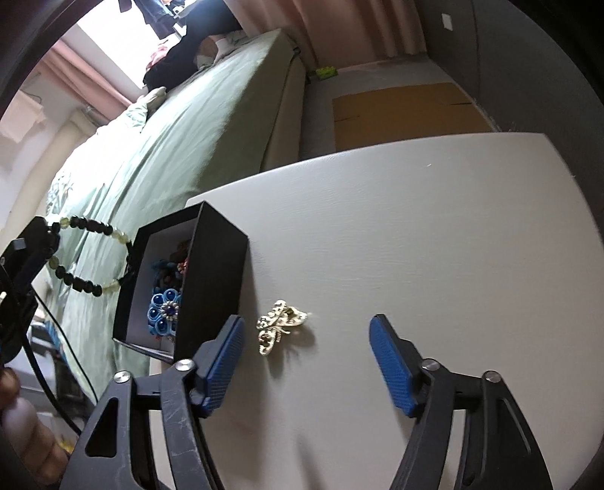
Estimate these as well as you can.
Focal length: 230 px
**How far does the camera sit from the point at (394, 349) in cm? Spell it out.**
Eight centimetres.

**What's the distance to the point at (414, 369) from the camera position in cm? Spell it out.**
Seven centimetres.

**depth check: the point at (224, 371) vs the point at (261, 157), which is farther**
The point at (261, 157).

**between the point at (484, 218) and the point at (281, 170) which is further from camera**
The point at (281, 170).

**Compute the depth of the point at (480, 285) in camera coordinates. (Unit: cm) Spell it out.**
Eleven centimetres.

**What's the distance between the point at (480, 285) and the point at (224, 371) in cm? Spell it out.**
Fifteen centimetres.

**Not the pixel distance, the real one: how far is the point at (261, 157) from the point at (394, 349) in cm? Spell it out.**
Fifty-one centimetres.

